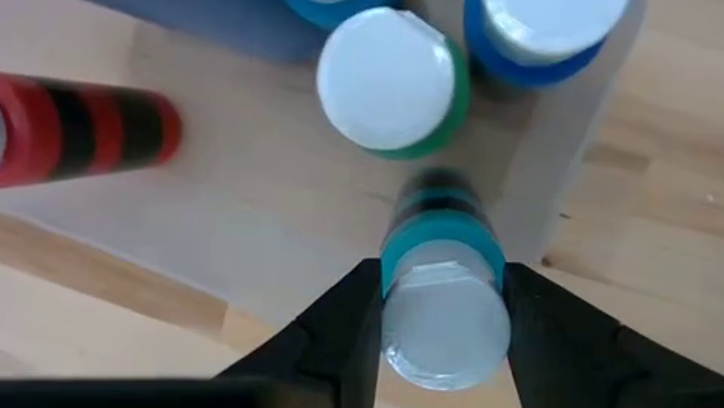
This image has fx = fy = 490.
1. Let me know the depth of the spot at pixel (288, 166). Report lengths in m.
0.209 metres
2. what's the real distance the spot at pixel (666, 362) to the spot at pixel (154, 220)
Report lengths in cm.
21.2 centimetres
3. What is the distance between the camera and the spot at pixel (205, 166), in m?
0.217 metres
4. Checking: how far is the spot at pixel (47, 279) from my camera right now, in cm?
24.2 centimetres
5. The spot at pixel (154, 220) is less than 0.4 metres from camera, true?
yes
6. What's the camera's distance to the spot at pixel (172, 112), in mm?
212 millimetres
